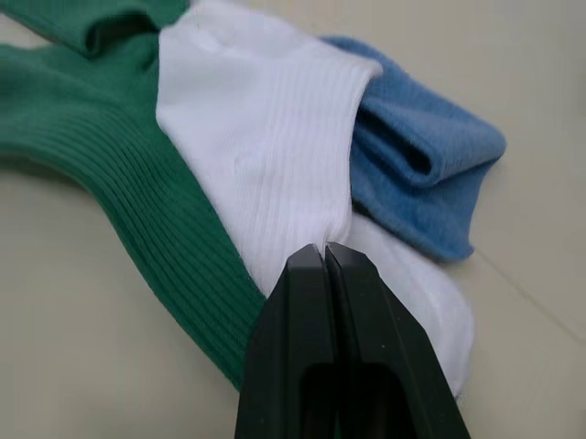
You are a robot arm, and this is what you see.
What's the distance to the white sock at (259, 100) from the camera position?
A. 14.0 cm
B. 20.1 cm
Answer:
A. 14.0 cm
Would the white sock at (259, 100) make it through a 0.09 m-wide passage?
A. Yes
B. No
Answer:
A. Yes
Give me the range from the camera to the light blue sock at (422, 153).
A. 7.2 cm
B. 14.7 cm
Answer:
B. 14.7 cm
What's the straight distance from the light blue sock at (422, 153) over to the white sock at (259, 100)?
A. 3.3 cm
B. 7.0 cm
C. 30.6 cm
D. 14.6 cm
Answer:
B. 7.0 cm
